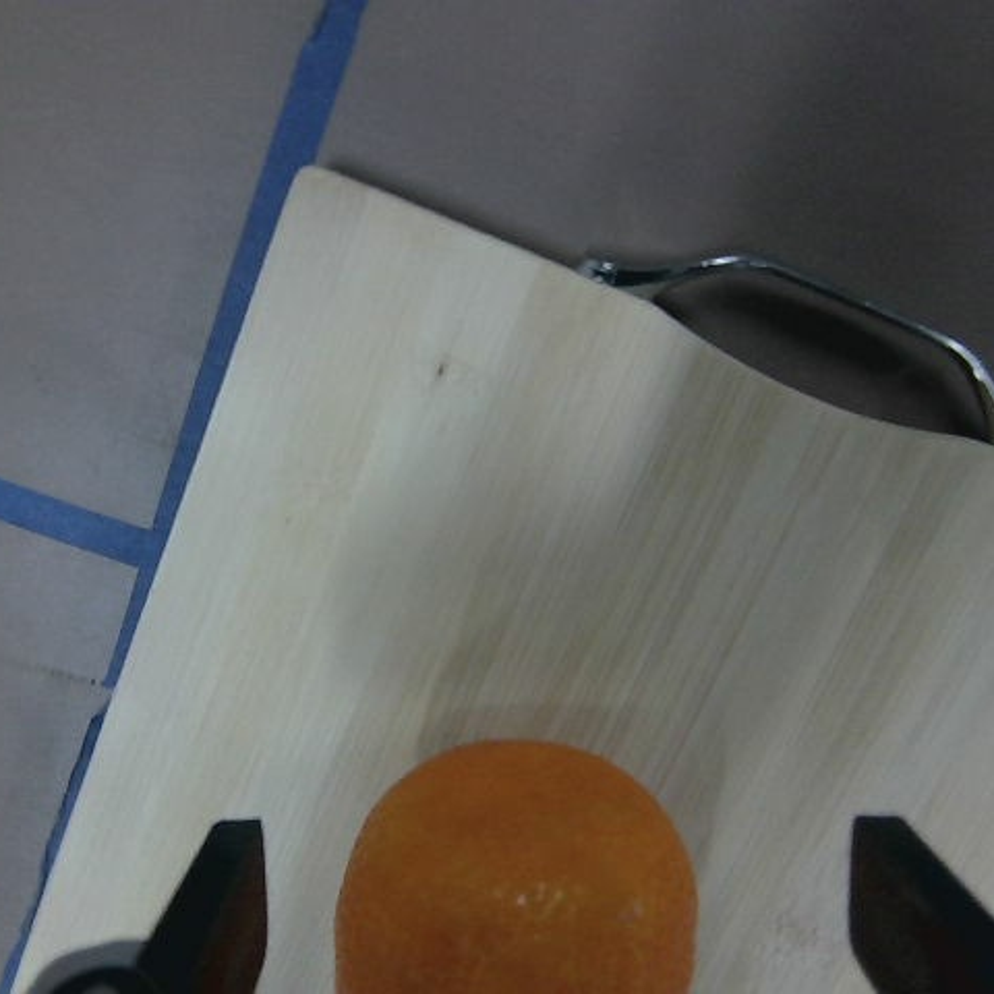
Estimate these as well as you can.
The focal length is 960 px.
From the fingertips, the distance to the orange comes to 0.3 inches.
